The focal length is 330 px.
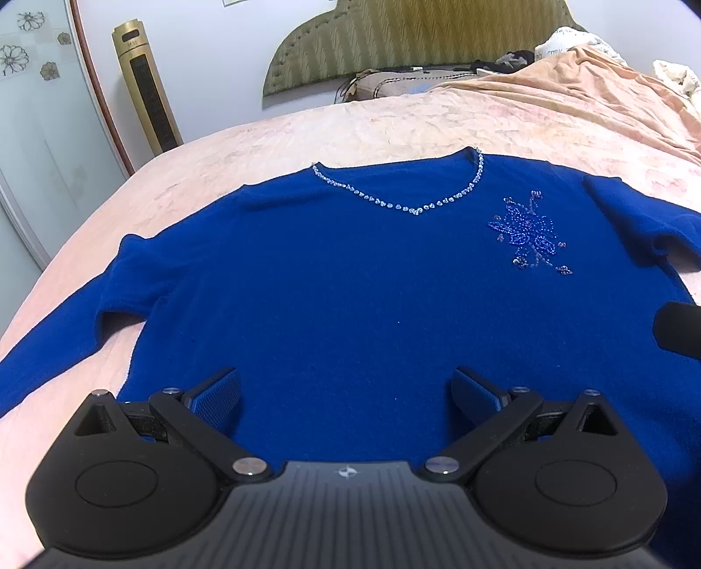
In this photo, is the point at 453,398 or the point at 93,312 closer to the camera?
the point at 453,398

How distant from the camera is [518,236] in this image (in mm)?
230

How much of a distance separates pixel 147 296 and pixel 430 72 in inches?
56.67

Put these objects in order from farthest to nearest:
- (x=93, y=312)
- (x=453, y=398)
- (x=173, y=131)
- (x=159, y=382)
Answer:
(x=173, y=131) > (x=93, y=312) > (x=159, y=382) > (x=453, y=398)

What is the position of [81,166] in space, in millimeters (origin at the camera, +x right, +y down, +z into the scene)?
(-1043, -493, 883)

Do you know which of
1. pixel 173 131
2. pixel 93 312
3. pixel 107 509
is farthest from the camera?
pixel 173 131

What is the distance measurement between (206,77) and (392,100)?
40.13 inches

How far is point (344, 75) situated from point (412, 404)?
4.907 ft

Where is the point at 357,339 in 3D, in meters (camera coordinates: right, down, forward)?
(0.005, 0.026, 0.187)

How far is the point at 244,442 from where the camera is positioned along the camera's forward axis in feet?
0.487

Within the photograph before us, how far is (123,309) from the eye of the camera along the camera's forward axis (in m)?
0.222

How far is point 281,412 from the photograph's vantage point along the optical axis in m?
0.159

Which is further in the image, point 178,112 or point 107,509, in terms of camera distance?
point 178,112

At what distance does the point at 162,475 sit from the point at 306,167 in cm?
39.8

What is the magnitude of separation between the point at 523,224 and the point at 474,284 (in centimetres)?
9.1

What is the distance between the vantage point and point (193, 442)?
66 millimetres

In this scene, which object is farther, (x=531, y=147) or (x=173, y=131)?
(x=173, y=131)

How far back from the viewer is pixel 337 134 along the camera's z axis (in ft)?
1.583

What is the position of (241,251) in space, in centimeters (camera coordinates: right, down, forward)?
(-9.4, -3.6, 27.2)

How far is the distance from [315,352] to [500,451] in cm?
13.0

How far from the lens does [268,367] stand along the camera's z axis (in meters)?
0.182

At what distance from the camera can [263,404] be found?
0.539 ft

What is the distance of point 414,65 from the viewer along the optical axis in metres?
1.240
